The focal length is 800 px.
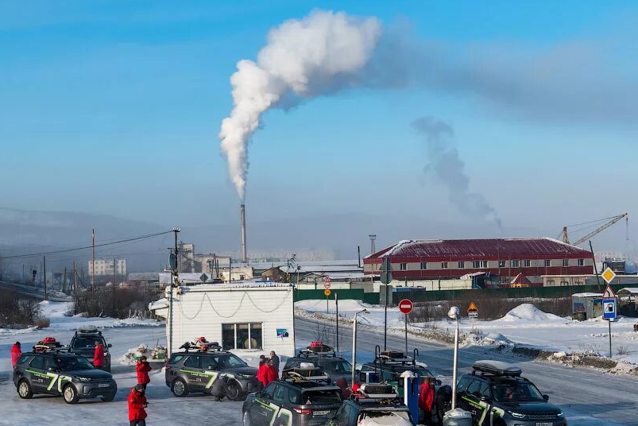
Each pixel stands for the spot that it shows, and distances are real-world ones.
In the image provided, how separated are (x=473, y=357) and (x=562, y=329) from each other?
58.1 feet

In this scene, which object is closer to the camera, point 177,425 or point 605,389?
point 177,425

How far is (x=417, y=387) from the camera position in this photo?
70.2 feet

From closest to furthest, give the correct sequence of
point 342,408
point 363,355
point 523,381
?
point 342,408, point 523,381, point 363,355

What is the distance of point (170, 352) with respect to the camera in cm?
3647

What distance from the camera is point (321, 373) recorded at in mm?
22332

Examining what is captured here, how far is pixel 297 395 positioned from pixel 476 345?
31.8 meters

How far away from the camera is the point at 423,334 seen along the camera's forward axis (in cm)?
5723

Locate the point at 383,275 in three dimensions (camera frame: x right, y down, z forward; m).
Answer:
(2.36, 2.29, 29.17)

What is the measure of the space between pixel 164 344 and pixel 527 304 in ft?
122

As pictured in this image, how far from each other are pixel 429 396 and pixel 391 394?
5.52 meters

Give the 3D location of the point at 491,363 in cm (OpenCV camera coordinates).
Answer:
(446, 390, 2034)

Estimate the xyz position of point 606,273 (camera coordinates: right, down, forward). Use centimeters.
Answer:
(1219, 257, 3311)

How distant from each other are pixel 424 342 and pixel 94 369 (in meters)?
29.3

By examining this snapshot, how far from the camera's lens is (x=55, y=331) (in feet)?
210

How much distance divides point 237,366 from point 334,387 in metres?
8.97

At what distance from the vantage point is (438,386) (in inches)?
934

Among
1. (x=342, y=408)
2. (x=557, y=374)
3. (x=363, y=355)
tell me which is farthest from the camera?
(x=363, y=355)

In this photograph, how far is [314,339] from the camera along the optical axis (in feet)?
175

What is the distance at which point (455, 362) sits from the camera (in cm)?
1807

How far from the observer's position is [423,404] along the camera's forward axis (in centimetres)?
2181

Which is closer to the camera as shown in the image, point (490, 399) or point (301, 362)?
point (490, 399)

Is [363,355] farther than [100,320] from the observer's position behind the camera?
No
